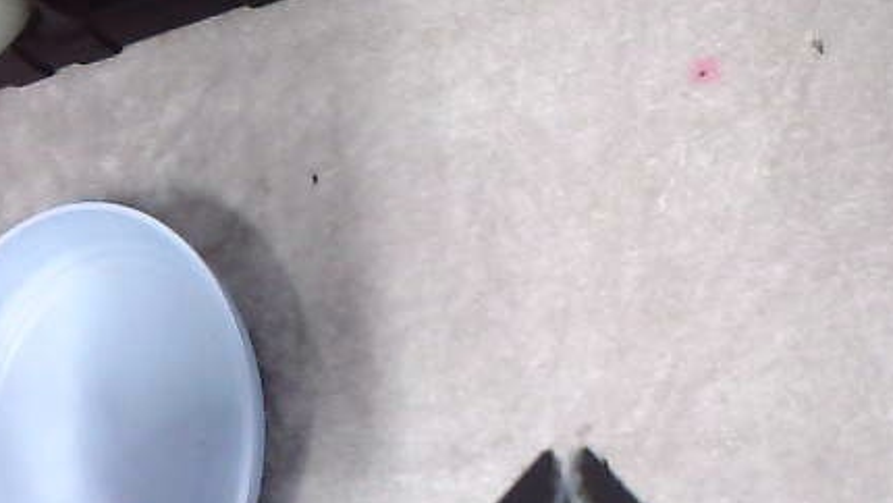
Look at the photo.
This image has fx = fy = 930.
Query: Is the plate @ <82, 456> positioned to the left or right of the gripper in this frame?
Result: left
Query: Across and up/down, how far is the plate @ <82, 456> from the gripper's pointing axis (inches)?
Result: left by 8.2, then down by 5.5
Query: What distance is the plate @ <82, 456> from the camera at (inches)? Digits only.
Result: 15.9
